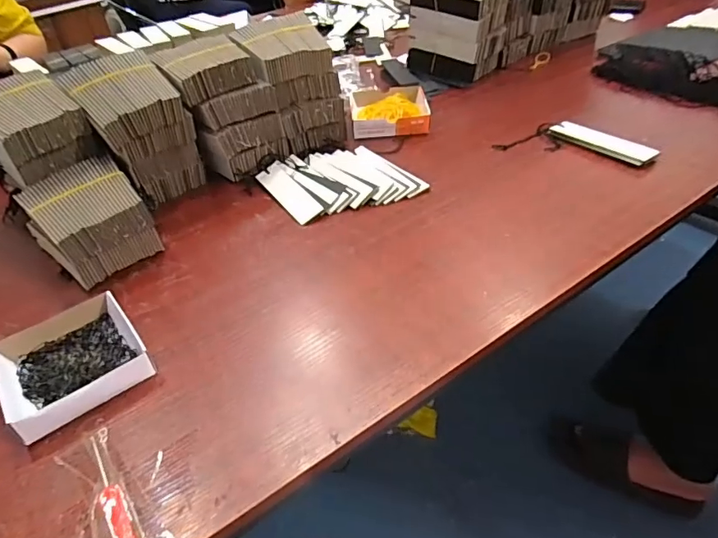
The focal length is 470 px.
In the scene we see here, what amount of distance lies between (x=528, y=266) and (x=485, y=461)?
2.295ft

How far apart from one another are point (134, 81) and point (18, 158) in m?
0.154

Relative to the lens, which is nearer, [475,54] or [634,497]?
[475,54]

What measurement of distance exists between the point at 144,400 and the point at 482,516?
835 millimetres

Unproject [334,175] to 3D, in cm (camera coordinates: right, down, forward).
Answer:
(-3.2, -11.4, 58.0)

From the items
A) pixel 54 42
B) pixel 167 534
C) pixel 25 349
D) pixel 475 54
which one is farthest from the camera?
pixel 54 42

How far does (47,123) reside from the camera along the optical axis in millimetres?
475

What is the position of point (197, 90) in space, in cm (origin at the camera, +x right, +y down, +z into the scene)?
(-19.0, -20.9, 54.0)

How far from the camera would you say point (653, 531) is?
956 mm

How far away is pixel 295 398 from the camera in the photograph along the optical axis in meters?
0.355

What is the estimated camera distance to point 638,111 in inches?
28.39

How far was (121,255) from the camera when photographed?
0.469m

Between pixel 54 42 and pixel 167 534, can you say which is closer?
pixel 167 534

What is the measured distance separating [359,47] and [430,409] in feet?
2.772

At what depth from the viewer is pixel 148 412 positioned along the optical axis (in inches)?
13.83

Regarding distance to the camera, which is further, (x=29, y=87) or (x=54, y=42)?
(x=54, y=42)

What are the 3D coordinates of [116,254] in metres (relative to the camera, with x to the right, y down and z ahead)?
(-0.248, -0.015, 0.465)

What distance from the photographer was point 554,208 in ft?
1.768

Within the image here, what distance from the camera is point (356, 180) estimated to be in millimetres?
565

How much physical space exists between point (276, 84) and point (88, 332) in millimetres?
375

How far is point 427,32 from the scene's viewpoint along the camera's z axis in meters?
0.830

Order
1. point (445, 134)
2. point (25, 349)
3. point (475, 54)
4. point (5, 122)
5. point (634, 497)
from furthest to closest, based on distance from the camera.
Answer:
point (634, 497) → point (475, 54) → point (445, 134) → point (5, 122) → point (25, 349)

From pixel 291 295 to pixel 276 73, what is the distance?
1.022ft
